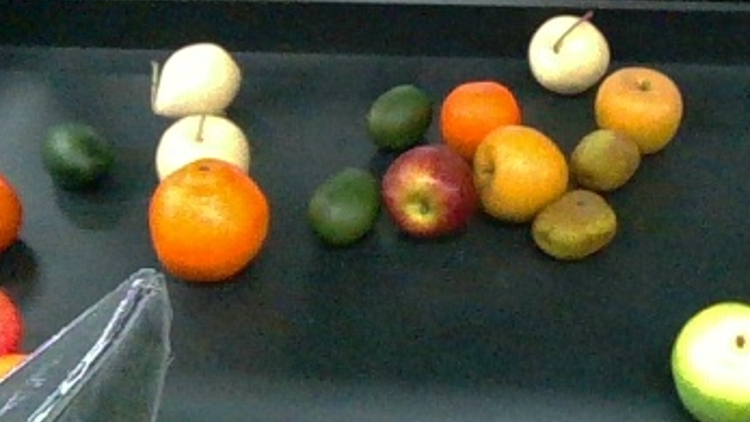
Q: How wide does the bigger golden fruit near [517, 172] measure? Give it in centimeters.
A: 8.6 cm
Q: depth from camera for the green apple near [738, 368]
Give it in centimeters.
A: 56.1 cm
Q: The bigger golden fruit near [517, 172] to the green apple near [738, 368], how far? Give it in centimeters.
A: 25.4 cm
